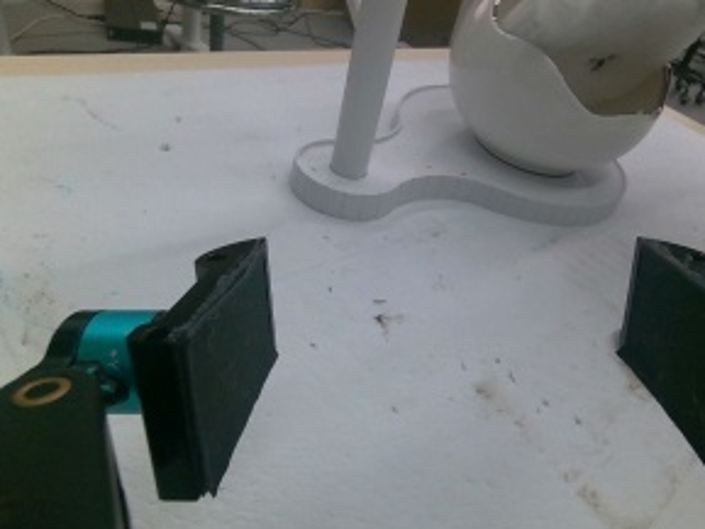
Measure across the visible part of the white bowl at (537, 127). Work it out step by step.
Physical span ≈ 12.6 cm
Edges: (452, 45), (638, 142)
Apparent span = √((638 - 452)² + (142 - 45)²) = 210 px
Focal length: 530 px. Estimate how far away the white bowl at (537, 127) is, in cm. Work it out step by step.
Depth = focal length × physical span / apparent span = 530 × 12.6 / 210 = 31.8 cm
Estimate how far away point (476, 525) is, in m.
0.166
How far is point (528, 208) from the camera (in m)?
0.317
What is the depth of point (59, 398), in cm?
6.1
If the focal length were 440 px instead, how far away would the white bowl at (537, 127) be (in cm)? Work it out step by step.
Depth = focal length × physical span / apparent span = 440 × 12.6 / 210 = 26.4 cm
